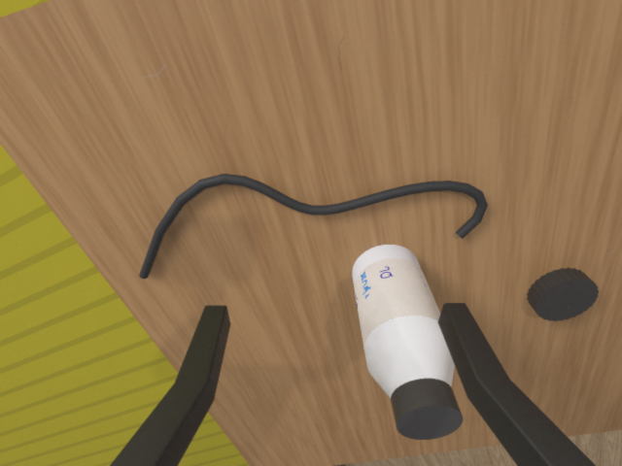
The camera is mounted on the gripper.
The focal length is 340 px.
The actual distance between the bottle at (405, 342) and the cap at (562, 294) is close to 15.1 cm.
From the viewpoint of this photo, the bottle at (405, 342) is 17.0 cm away.
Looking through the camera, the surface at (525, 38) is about 16.6 cm away.
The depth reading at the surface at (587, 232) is 22.9 cm.
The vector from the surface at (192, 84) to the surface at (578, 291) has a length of 28.3 cm.
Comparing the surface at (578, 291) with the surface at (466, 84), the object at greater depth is the surface at (578, 291).
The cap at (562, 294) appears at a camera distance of 24.4 cm.
